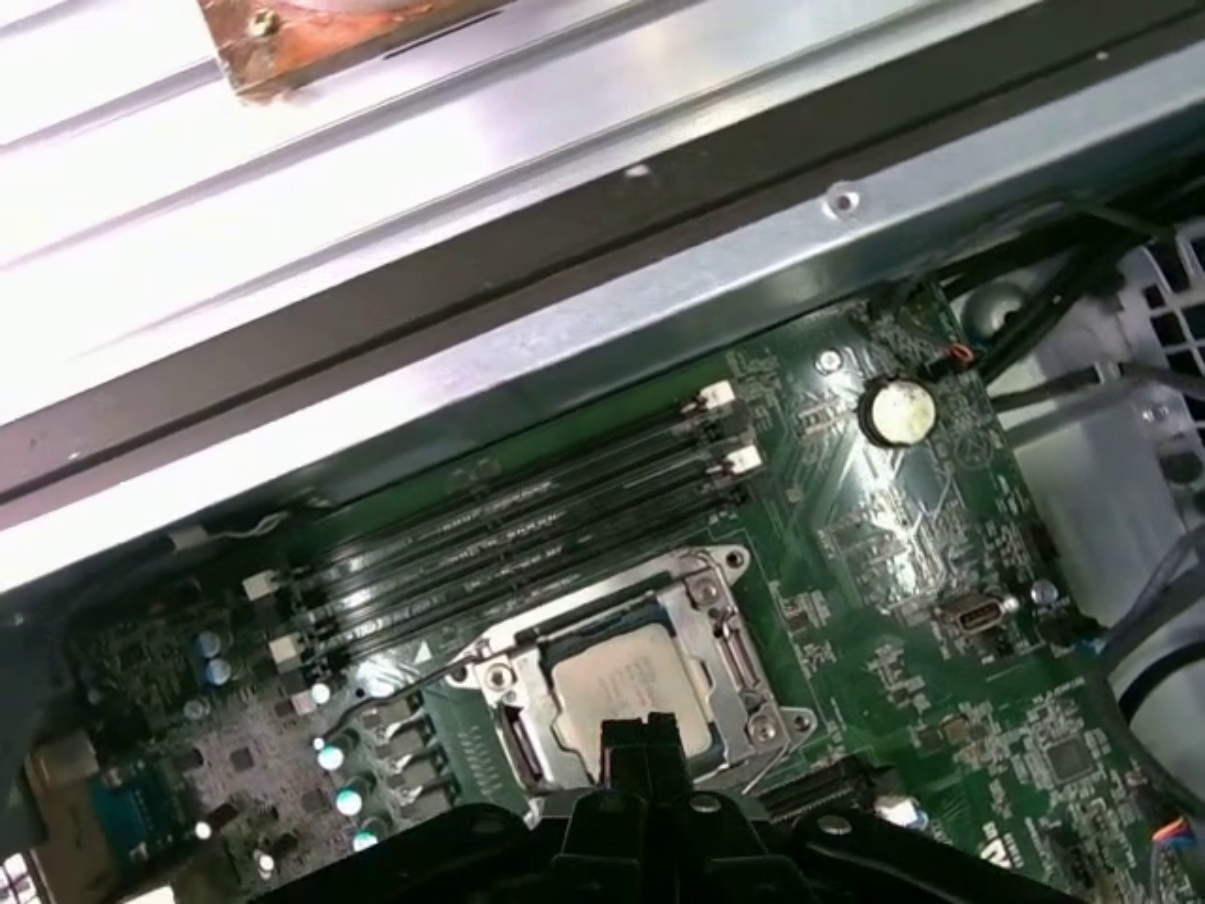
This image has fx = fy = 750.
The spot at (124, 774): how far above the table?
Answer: 3.5 cm.
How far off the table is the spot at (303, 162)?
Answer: 0.0 cm.
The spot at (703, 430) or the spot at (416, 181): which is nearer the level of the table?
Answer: The spot at (416, 181).
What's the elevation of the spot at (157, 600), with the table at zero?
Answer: 2.8 cm.
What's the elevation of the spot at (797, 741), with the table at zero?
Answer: 3.7 cm.
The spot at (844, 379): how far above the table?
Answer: 3.0 cm.
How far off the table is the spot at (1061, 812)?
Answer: 3.8 cm.
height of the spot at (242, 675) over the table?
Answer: 3.0 cm.
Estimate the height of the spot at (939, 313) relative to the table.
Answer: 3.0 cm.
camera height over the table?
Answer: 26.7 cm.
